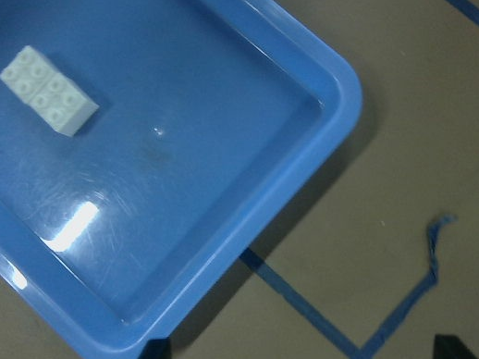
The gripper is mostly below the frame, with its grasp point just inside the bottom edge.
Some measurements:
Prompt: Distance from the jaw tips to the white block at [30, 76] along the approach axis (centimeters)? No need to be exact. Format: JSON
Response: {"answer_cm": 17}

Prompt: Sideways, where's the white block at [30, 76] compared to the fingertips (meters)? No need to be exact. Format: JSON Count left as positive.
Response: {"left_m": 0.19}

